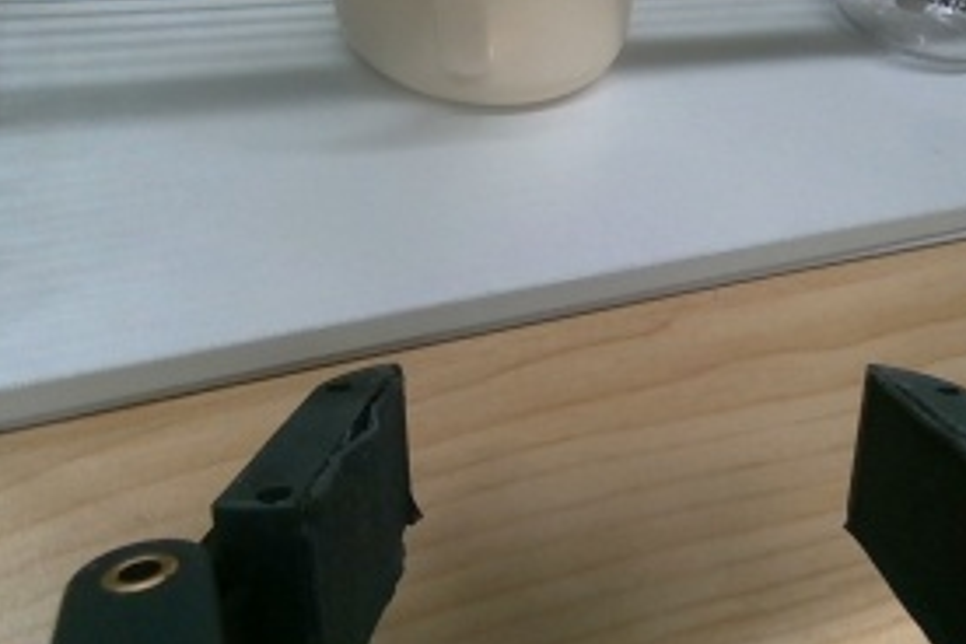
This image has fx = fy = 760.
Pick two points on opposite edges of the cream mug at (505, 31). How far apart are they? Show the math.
Actual size ≈ 7.7 cm
Edge pixels: (344, 31), (624, 31)
Size in the image = 624 - 344 = 280 px
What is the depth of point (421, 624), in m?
0.137
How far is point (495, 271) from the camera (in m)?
0.172
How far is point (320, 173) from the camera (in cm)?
18.5
